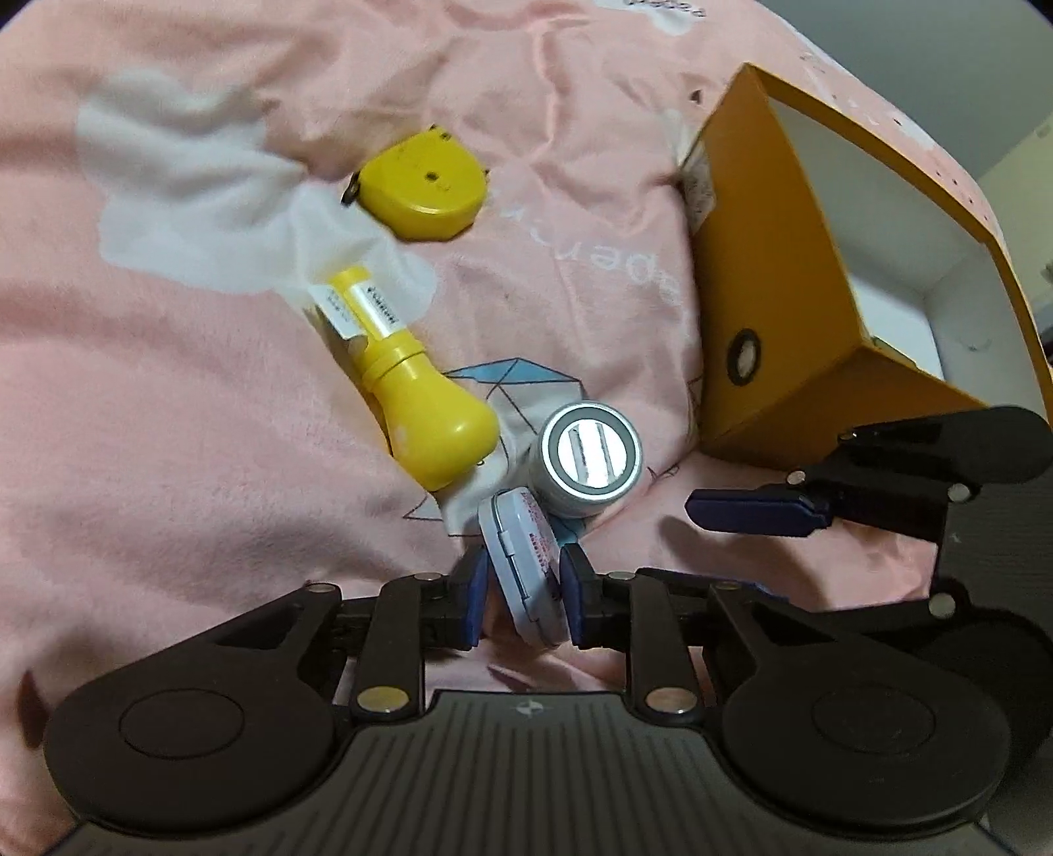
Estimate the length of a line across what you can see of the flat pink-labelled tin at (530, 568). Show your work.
Real size ≈ 5.0 cm
Opposite edges: (504, 493), (558, 646)
Size in pixels = √((558 − 504)² + (646 − 493)²) = 162 px
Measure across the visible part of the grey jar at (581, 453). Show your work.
Real size ≈ 3.8 cm
Opposite edges: (556, 411), (613, 505)
Size in pixels = √((613 − 556)² + (505 − 411)²) = 110 px
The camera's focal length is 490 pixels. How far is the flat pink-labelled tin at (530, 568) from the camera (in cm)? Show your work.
Depth = focal length × real size ÷ size in pixels = 490 × 5.0 ÷ 162 = 15.1 cm
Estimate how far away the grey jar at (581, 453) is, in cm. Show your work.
Depth = focal length × real size ÷ size in pixels = 490 × 3.8 ÷ 110 = 16.9 cm
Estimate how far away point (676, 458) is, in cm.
22.8
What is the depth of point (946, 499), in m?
0.105
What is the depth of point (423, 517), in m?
0.142
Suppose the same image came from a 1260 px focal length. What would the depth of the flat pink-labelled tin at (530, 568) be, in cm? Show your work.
Depth = focal length × real size ÷ size in pixels = 1260 × 5.0 ÷ 162 = 38.9 cm
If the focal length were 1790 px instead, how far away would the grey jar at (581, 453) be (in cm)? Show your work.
Depth = focal length × real size ÷ size in pixels = 1790 × 3.8 ÷ 110 = 61.8 cm
